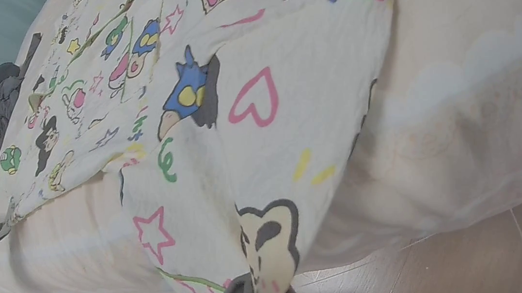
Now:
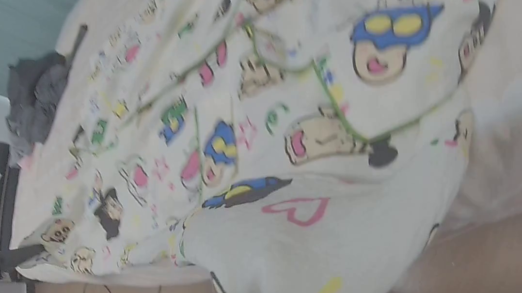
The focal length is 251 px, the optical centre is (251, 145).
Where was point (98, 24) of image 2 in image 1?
[49, 32]
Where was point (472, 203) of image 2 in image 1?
[431, 207]
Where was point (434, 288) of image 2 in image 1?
out of view
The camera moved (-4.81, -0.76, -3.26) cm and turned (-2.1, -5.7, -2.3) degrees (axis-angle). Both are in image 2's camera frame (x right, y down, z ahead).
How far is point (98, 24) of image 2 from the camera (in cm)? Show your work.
Match in image 1: (49, 32)
Lens distortion: too large to triangulate
Depth ~ 61.4 cm
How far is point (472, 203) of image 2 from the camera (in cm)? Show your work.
Match in image 1: (431, 207)
Lens distortion: too large to triangulate
Depth ~ 12.9 cm
